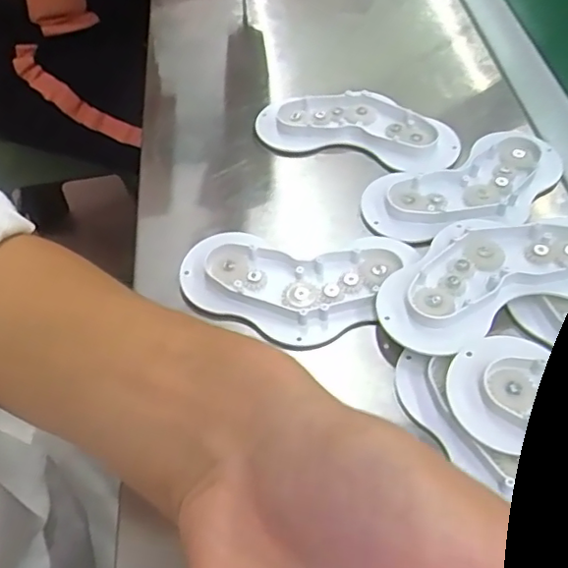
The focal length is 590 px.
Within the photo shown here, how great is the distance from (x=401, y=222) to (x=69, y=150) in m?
0.609

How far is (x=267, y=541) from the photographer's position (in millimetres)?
144

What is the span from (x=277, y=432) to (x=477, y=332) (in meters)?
0.202

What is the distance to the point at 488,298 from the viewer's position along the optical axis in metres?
0.329

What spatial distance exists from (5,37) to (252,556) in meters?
0.762

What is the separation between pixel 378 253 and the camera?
1.206 ft

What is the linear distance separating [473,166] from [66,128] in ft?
1.933

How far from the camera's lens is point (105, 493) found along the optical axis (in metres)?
0.412

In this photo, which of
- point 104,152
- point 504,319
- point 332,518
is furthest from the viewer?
point 104,152

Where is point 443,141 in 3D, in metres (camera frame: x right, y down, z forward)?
(0.115, -0.103, 0.426)

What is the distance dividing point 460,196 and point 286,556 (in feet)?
1.027

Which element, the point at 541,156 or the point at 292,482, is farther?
the point at 541,156

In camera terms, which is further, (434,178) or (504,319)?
(434,178)

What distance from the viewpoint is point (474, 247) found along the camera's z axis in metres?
0.358

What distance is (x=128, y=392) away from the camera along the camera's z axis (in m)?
0.195

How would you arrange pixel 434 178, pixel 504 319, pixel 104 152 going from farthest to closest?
pixel 104 152 > pixel 434 178 > pixel 504 319

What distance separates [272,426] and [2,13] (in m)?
0.734

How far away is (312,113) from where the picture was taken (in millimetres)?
450

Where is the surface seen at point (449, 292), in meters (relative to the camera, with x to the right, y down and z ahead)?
(0.095, 0.005, 0.337)

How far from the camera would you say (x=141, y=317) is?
0.734 feet

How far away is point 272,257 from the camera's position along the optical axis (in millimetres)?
369

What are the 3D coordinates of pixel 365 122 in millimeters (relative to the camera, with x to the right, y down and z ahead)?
(62, -123, 448)

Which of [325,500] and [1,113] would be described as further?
[1,113]
